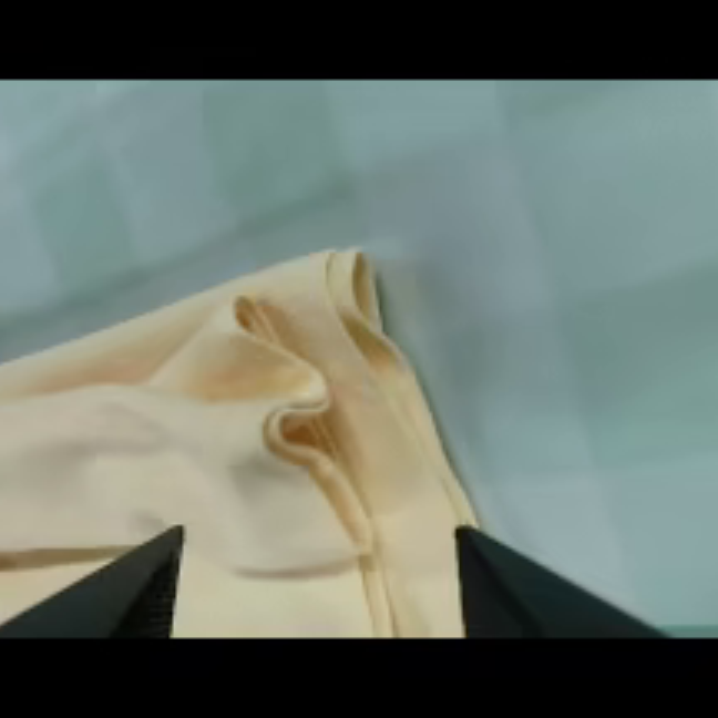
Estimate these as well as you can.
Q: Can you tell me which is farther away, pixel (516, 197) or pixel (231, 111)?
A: Pixel (231, 111).
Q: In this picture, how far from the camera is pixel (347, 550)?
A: 20.4 cm.
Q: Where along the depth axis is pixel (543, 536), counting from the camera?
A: 18.9 cm.
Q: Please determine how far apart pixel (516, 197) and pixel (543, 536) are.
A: 8.2 cm.
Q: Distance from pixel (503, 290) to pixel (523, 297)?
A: 0.5 cm.
